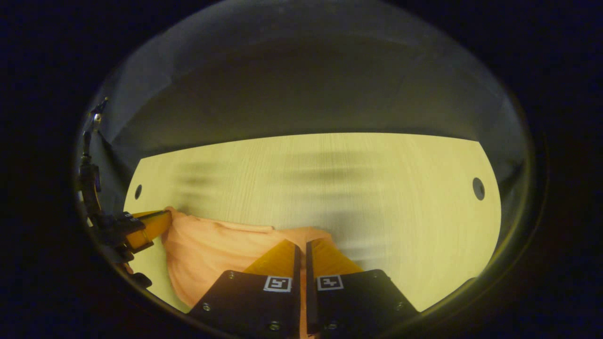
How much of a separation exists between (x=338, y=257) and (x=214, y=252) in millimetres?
170

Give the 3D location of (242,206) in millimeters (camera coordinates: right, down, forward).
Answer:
(-94, 59, 221)

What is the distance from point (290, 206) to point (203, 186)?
182mm

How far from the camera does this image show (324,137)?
10.95 inches

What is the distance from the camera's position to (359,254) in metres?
0.162

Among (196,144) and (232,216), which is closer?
(232,216)

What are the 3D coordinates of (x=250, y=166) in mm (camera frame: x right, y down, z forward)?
(-94, -14, 262)

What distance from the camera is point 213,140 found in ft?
0.857

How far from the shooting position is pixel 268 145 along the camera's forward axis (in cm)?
28.2

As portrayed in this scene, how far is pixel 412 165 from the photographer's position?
0.735 ft

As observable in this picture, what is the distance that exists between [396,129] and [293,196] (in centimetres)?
24.8

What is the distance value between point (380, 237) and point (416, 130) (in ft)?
0.836

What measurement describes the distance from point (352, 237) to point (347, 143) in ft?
0.596

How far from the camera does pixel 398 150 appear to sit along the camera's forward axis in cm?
24.5

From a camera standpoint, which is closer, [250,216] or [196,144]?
[250,216]

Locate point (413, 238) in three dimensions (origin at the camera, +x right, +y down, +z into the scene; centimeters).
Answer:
(16.3, 10.9, 15.6)

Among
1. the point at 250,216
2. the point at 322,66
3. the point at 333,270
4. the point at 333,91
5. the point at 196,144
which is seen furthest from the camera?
the point at 196,144

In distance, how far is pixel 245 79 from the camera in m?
0.150

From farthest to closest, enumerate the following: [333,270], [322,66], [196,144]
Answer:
[196,144], [322,66], [333,270]

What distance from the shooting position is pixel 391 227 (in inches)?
6.87

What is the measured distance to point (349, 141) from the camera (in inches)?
10.54

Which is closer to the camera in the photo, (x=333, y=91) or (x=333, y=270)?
(x=333, y=270)

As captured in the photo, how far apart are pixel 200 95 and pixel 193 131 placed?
9.8 cm
